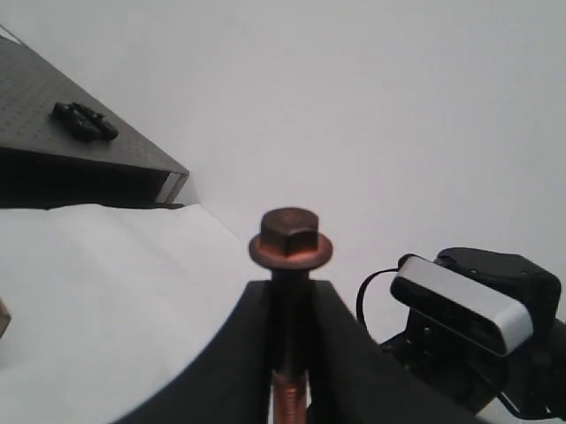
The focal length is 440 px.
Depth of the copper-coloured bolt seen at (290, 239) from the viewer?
3.8 in or so.

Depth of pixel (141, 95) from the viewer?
38.3 in or so.

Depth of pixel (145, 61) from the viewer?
38.1 in or so.

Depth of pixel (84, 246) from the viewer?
21.2 in or so.

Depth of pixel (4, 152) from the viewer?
21.1 in or so.

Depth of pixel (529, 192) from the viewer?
27.5 in or so.

